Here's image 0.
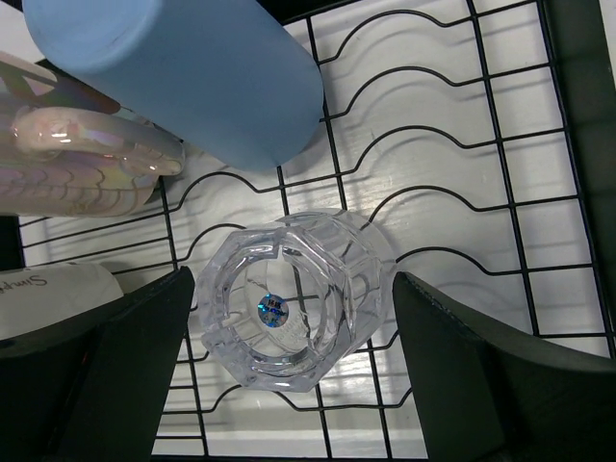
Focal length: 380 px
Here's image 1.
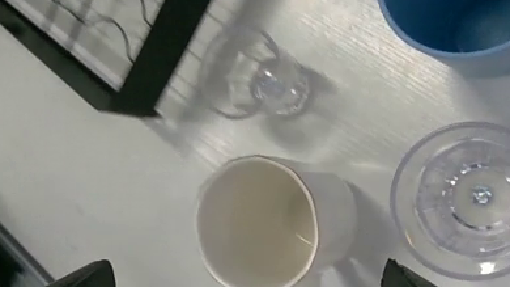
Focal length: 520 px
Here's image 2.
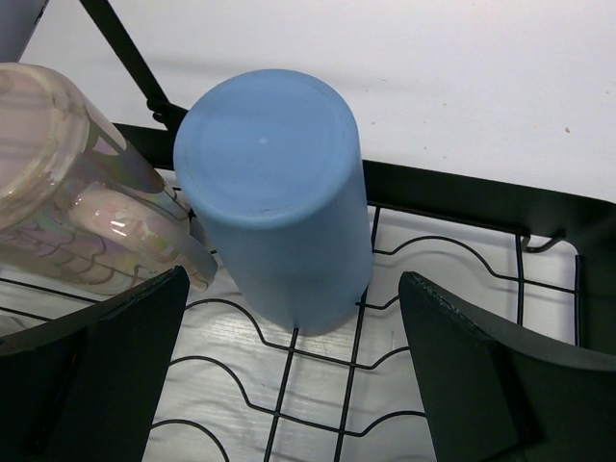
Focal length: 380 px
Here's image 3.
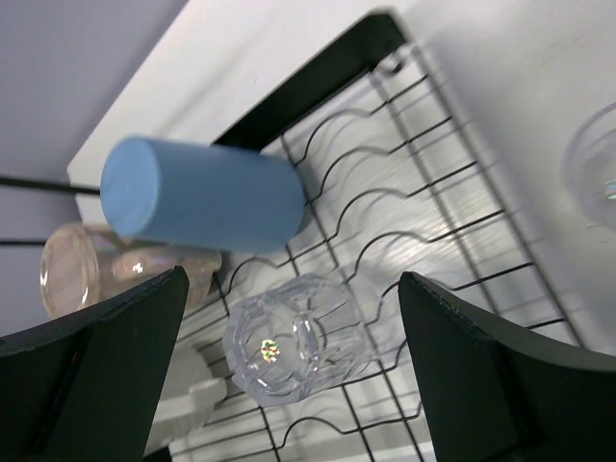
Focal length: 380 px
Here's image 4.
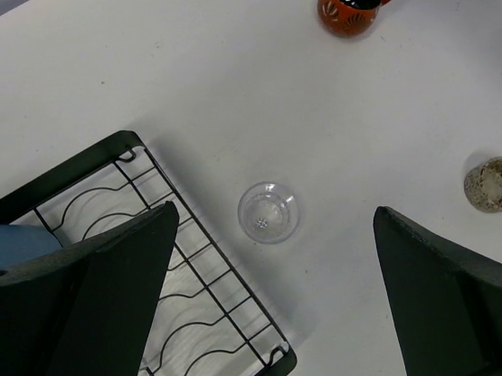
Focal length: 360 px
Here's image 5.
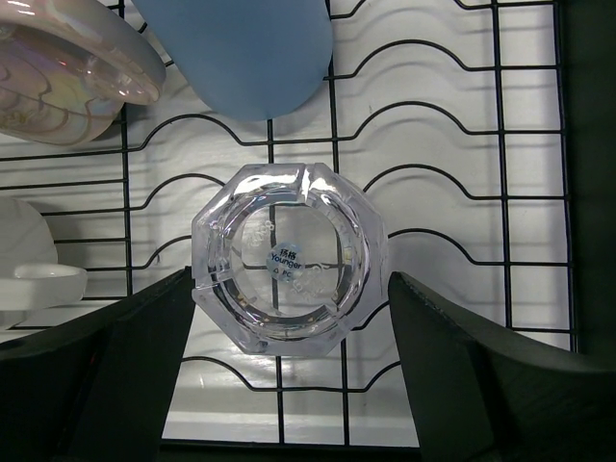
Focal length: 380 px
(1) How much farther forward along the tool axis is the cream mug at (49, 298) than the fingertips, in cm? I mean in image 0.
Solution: About 3.1 centimeters
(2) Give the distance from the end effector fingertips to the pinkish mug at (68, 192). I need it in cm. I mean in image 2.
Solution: About 9.7 centimeters
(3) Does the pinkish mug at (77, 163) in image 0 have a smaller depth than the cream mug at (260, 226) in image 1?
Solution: Yes
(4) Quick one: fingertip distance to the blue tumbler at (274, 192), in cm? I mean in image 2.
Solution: About 4.4 centimeters
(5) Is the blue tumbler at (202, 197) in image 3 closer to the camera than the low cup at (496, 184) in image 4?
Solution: Yes
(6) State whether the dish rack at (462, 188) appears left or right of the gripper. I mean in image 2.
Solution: Right
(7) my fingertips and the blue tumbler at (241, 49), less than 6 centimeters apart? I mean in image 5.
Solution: No
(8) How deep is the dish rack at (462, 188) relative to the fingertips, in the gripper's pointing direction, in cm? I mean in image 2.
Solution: About 7.8 centimeters
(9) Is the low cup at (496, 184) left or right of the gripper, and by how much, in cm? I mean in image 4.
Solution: Right by 28.7 centimeters
